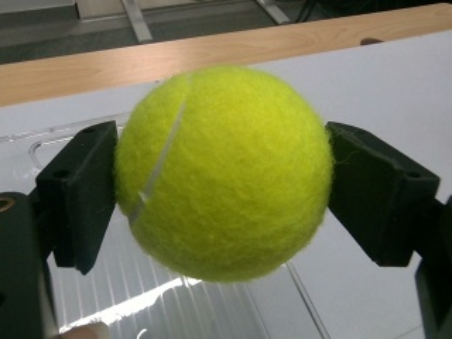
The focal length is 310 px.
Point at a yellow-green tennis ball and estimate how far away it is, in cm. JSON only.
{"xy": [223, 151], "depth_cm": 7.8}
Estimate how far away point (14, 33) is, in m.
1.495
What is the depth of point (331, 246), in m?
0.242
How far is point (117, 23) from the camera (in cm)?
164.2
